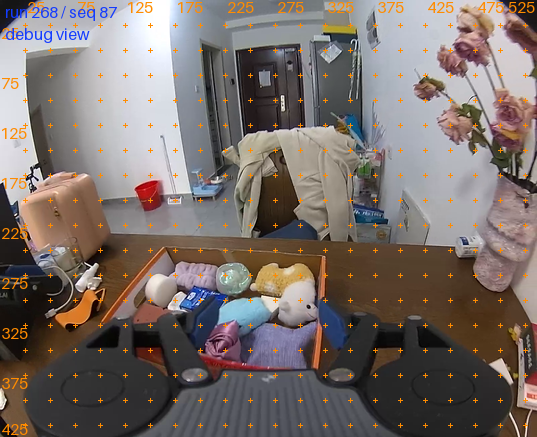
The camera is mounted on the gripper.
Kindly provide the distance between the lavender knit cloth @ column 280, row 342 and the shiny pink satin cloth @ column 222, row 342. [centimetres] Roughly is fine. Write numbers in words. eight centimetres
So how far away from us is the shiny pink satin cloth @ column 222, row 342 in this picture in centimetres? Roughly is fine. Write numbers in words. thirty centimetres
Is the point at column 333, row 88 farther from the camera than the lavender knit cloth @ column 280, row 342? yep
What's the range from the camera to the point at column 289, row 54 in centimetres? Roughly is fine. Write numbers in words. three hundred forty-eight centimetres
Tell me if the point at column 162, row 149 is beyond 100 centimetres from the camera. yep
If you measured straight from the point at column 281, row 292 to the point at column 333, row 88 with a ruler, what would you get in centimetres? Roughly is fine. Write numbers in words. two hundred seventy-three centimetres
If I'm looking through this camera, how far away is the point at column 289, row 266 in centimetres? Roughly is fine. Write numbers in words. forty-five centimetres
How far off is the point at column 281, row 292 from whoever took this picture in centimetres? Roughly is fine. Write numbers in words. forty-two centimetres
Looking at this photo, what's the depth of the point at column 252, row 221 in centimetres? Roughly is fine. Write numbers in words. one hundred twelve centimetres
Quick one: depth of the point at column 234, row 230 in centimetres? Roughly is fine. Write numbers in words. two hundred twenty-two centimetres
